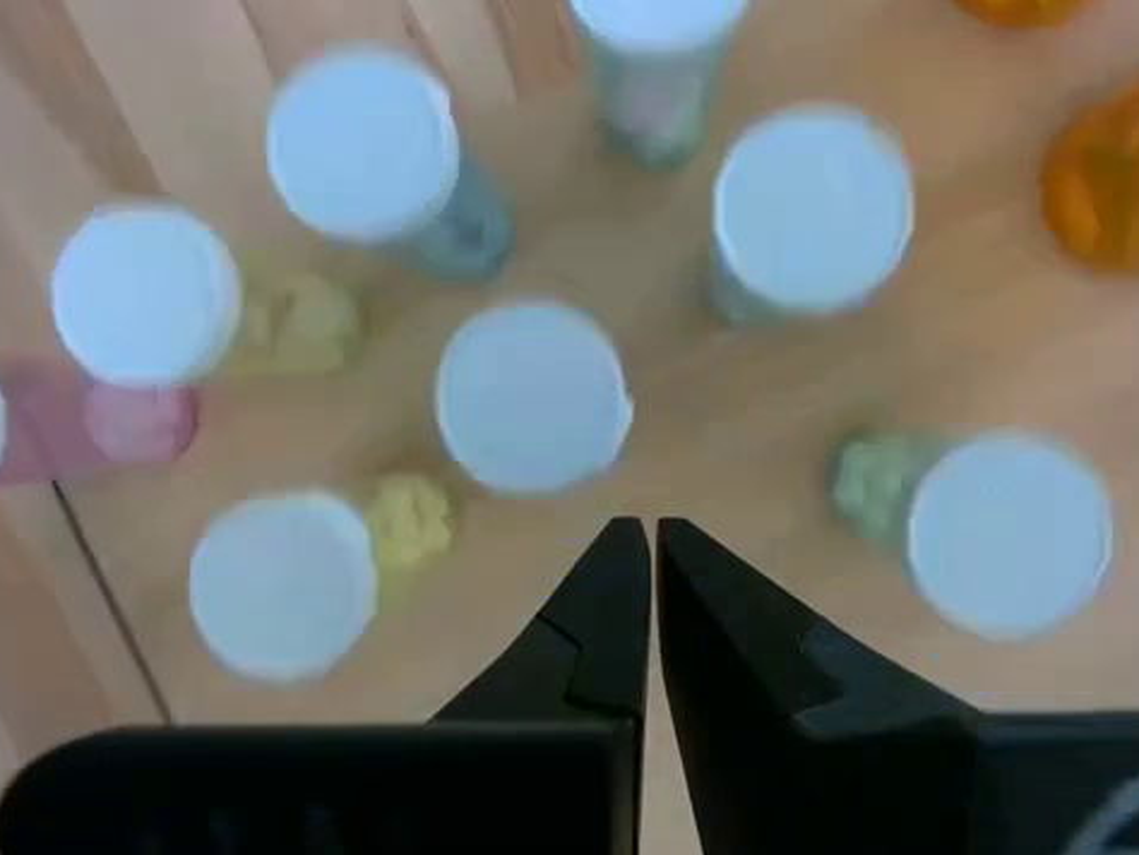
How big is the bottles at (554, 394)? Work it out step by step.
Physical size: about 2.7 cm
Edges: (435, 412), (625, 384)
Apparent size = sqrt((625 - 435)^2 + (412 - 384)^2) = 192 px
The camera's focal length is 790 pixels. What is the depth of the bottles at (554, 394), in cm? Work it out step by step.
Distance = focal length * physical size / apparent size = 790 * 2.7 / 192 = 11.1 cm
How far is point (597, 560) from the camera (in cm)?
9.0
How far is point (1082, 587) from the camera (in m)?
0.102
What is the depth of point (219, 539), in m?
0.114
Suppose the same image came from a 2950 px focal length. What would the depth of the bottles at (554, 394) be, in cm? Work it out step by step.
Distance = focal length * physical size / apparent size = 2950 * 2.7 / 192 = 41.5 cm
